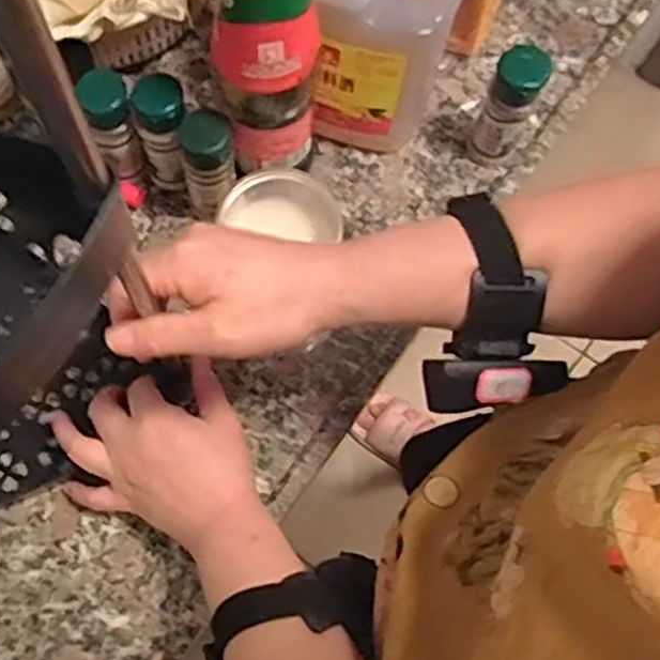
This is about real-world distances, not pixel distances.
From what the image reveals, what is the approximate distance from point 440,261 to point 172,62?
0.379 metres

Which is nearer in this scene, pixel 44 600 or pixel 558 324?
pixel 558 324

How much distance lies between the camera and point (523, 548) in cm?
30.2

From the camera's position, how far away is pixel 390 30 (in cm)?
51.1

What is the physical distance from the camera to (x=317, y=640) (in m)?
0.394

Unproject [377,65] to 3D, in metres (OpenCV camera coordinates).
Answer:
(0.030, -0.176, 0.534)

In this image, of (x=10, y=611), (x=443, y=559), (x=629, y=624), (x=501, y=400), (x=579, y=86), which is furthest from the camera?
(x=579, y=86)

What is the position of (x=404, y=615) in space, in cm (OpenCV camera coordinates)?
(3.5, 13.8, 36.9)

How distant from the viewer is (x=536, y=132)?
2.149 feet

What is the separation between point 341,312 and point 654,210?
0.504 ft

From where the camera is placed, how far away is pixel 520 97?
0.555 m

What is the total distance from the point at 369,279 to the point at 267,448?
0.211 meters

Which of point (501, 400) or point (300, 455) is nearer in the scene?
point (501, 400)

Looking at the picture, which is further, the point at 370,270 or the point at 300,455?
the point at 300,455

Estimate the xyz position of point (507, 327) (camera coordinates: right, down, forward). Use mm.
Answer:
(89, 0, 405)

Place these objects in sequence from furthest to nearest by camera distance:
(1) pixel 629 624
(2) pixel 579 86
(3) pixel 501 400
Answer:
1. (2) pixel 579 86
2. (3) pixel 501 400
3. (1) pixel 629 624

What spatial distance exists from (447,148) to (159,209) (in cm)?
23.9

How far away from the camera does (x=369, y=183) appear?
0.633 m

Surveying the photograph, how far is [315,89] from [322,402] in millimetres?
229

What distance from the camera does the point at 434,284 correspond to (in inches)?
15.20

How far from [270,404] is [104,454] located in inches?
5.21

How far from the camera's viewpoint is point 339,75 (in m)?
0.554

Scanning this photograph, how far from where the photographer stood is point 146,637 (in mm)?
503
